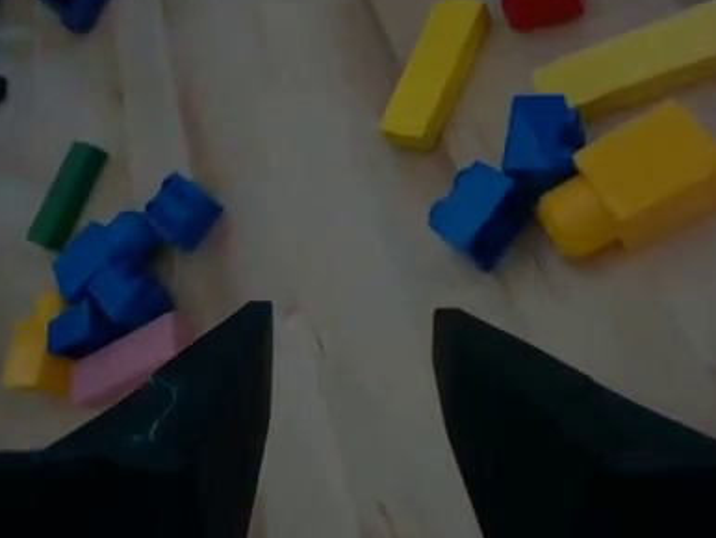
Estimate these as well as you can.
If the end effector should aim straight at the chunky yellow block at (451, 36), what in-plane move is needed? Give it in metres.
The horizontal and vertical correction to target the chunky yellow block at (451, 36) is 0.059 m right and 0.038 m up.
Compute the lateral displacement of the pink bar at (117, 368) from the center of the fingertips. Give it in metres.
The side offset from the fingertips to the pink bar at (117, 368) works out to 0.109 m left.
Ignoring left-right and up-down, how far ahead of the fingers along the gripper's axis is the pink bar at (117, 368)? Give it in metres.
The fingertips would come level with the pink bar at (117, 368) after a forward move of 0.175 m.
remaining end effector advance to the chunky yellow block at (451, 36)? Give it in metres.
The approach depth from the fingertips to the chunky yellow block at (451, 36) is about 0.199 m.
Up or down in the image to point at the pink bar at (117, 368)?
From the wrist cam's viewpoint, getting the tool on the pink bar at (117, 368) means going down.
